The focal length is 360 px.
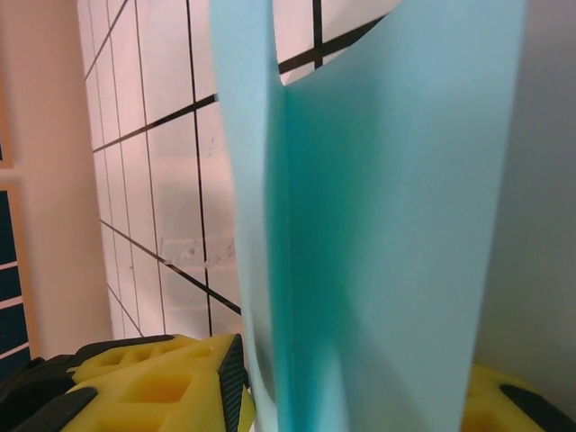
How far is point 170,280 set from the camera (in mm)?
258

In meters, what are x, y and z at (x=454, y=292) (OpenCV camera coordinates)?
(0.036, 0.016, 0.077)

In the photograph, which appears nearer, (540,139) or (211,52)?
(540,139)

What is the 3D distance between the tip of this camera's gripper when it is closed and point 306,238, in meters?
0.036

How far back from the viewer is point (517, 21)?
2.45 inches

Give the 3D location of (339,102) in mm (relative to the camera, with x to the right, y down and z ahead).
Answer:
(14, -33, 98)

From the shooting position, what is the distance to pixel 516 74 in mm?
63

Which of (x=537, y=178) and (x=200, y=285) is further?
(x=200, y=285)

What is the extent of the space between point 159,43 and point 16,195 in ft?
1.390

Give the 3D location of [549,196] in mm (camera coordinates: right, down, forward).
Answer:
(46, -4, 61)

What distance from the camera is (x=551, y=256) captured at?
0.204 ft

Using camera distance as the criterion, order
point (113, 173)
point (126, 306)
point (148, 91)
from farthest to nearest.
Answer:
point (126, 306) > point (113, 173) > point (148, 91)

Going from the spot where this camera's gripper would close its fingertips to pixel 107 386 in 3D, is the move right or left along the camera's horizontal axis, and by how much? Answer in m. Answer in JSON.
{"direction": "left", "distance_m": 0.035}

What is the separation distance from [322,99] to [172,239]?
0.174 metres

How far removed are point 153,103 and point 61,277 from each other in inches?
16.68

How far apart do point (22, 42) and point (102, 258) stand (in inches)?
12.86

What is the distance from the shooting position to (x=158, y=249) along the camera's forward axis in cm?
27.6

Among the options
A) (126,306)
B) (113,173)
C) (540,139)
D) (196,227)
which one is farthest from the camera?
(126,306)

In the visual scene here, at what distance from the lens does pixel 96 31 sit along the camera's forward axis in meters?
0.387

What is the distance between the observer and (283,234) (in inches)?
4.66

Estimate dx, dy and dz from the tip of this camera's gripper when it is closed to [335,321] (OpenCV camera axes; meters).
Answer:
(0.012, -0.005, 0.010)

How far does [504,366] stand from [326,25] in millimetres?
96

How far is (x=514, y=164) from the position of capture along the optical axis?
0.065 metres

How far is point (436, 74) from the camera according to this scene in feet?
0.247

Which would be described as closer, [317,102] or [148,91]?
[317,102]

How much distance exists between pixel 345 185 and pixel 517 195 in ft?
0.144

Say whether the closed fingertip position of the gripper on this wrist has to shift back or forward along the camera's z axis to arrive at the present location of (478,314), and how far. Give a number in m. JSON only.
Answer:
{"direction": "back", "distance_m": 0.019}
